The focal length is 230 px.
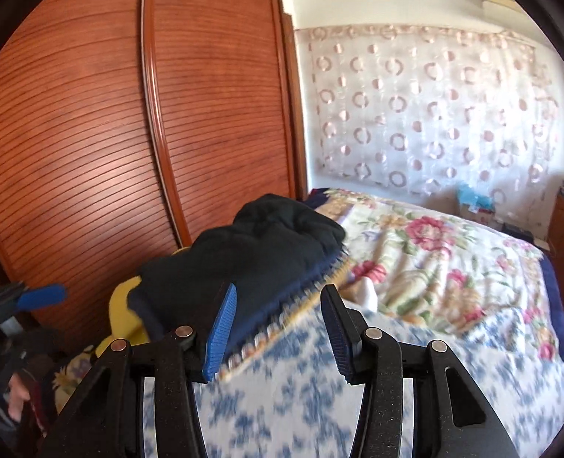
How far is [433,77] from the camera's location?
113.3cm

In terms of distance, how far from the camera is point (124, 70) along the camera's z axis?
0.459 meters

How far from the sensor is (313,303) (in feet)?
1.107

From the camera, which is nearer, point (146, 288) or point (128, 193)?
point (146, 288)

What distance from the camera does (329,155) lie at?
203.2 centimetres

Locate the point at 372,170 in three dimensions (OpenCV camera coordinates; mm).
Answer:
(789, -509, 1834)

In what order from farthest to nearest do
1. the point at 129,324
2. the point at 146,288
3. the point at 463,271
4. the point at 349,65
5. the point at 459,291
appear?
1. the point at 349,65
2. the point at 463,271
3. the point at 459,291
4. the point at 129,324
5. the point at 146,288

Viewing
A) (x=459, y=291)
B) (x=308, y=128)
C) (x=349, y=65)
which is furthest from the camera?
(x=308, y=128)

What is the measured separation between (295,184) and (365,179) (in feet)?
3.125

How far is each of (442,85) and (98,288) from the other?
7.447 feet

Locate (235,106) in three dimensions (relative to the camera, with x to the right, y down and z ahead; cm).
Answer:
(-18.5, -49.7, 81.9)

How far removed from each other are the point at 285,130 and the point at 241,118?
0.300m

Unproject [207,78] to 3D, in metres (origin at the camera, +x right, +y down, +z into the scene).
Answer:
(-0.272, -0.553, 0.677)

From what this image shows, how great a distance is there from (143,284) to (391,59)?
2001mm

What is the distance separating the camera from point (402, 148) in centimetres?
158.2

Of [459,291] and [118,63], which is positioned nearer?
[118,63]

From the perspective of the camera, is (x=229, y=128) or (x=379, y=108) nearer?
(x=229, y=128)

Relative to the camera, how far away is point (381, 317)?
299mm

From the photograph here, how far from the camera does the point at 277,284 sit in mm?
261

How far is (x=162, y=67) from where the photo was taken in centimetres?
53.3

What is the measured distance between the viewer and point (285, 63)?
939 millimetres

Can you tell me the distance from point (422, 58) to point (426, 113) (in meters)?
0.451

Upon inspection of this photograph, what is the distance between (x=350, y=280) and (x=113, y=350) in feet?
2.446
